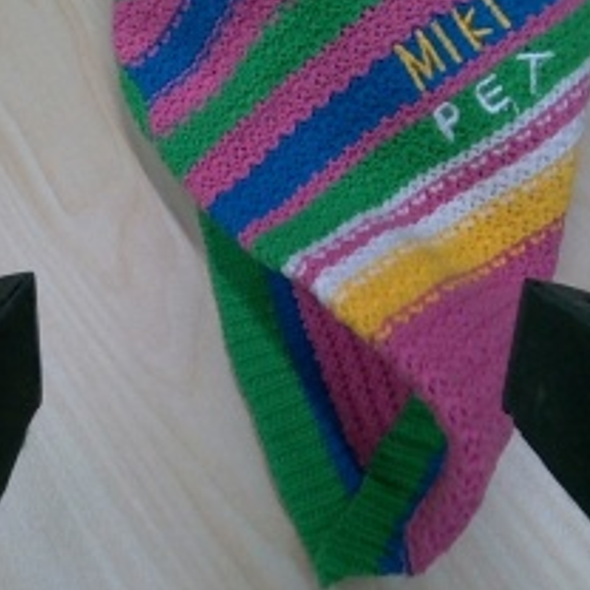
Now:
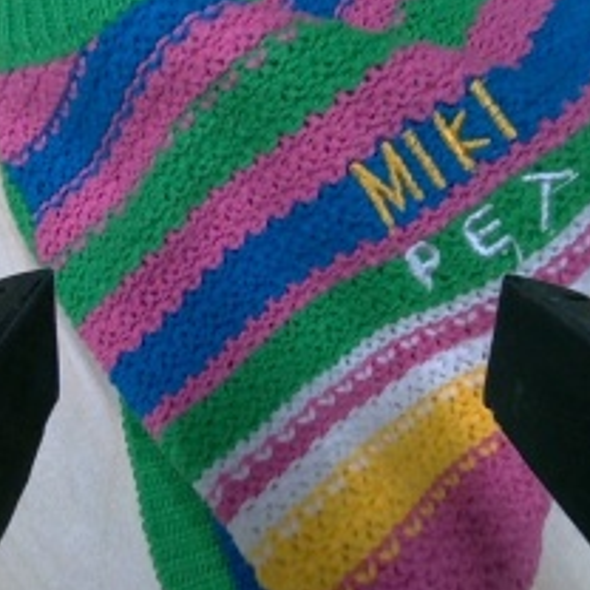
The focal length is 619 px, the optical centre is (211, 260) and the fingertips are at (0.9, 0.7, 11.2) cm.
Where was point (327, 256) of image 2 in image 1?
[374, 120]
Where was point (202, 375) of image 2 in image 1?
[280, 209]
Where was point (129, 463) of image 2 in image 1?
[213, 300]
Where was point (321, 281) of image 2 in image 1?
[369, 141]
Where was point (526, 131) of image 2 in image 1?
[517, 23]
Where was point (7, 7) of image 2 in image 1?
out of view
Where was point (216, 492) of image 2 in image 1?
[302, 265]
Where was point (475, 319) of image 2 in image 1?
[485, 162]
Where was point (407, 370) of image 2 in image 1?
[435, 208]
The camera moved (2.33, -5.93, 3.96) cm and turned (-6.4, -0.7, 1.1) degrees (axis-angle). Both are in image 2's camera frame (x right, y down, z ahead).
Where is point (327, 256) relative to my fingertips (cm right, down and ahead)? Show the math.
Match in image 1: (374, 120)
Lens distortion: small
With the camera's turn undone = (374, 120) rotated by (6.4, 0.7, -1.1) degrees = (384, 41)
Shift in y = 41 - 256 = -215 px
Pixels from centre = 41 - 260 = -219 px
Depth = (focal length * move down - pixels from centre * move ahead) / shift = (619 * (-5.93) - (-219) * 3.96) / (-215) = (-3670.67 - (-867.24)) / (-215) = -2803.43 / (-215) = 13.0 cm
Right of the camera = (x - centre x) * depth / focal length = (327 - 211) * 13.0 / 619 = 2.4 cm
Down from the camera = (y - centre y) * depth / focal length = (256 - 260) * 13.0 / 619 = -0.1 cm
From the fingertips = (right, down, depth) - fingertips = (2.4, -0.1, 13.0) - (0.9, 0.7, 11.2) = (1.5, -0.8, 1.8) cm
Between the fingers? no
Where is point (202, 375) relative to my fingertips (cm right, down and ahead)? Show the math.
Match in image 1: (280, 209)
Lens distortion: small
With the camera's turn undone = (280, 209) rotated by (6.4, 0.7, -1.1) degrees = (287, 137)
Shift in y = 137 - 375 = -238 px
Pixels from centre = 137 - 260 = -123 px
Depth = (focal length * move down - pixels from centre * move ahead) / shift = (619 * (-5.93) - (-123) * 3.96) / (-238) = (-3670.67 - (-487.08)) / (-238) = -3183.59 / (-238) = 13.4 cm
Right of the camera = (x - centre x) * depth / focal length = (202 - 211) * 13.4 / 619 = -0.2 cm
Down from the camera = (y - centre y) * depth / focal length = (375 - 260) * 13.4 / 619 = 2.5 cm
From the fingertips = (right, down, depth) - fingertips = (-0.2, 2.5, 13.4) - (0.9, 0.7, 11.2) = (-1.1, 1.8, 2.2) cm
Between the fingers? no
